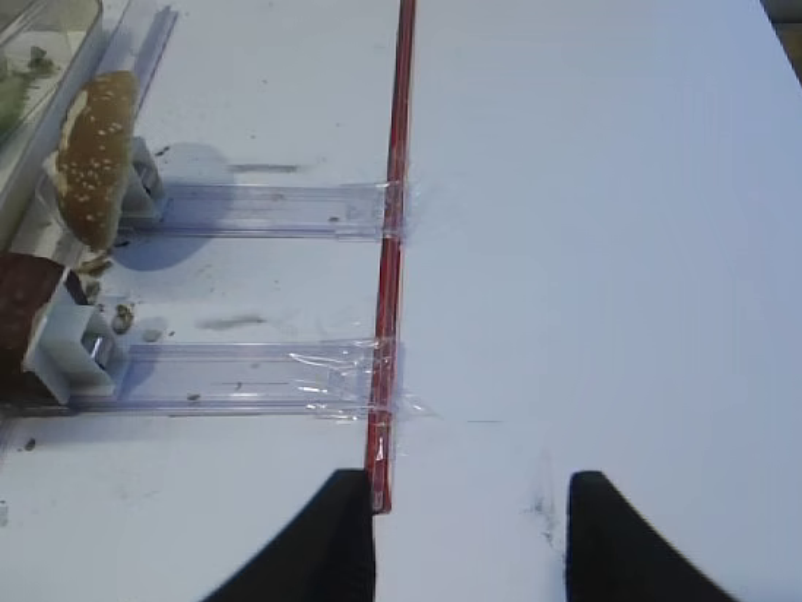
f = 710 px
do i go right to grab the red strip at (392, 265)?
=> no
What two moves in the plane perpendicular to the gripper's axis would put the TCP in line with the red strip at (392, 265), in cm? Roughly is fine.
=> left by 4cm / down by 3cm
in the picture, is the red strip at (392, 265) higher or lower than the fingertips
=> higher
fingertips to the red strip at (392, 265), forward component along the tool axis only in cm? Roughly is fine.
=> 26cm
